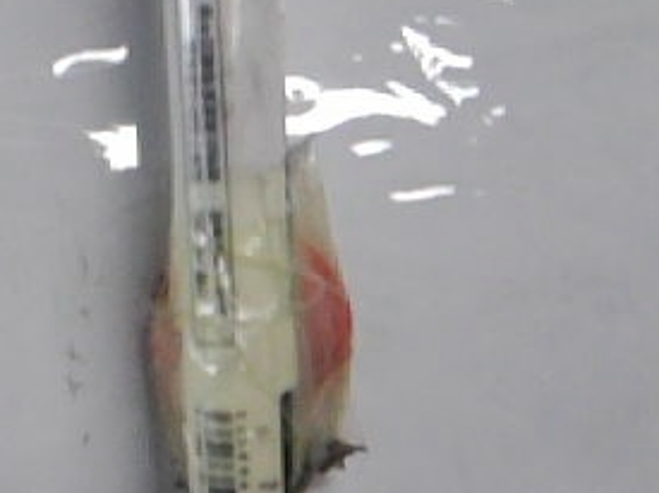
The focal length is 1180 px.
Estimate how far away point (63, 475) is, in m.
0.176
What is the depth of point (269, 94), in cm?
15.5
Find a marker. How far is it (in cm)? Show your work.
Position in the image: (233, 278)
Edges: (171, 317), (296, 313)
Span in the image = √((296 - 171)² + (317 - 313)²) = 125 px
Real span ≈ 1.7 cm
Depth = focal length × real span / span in the image = 1180 × 1.7 / 125 = 16.0 cm
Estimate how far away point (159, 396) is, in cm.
16.9
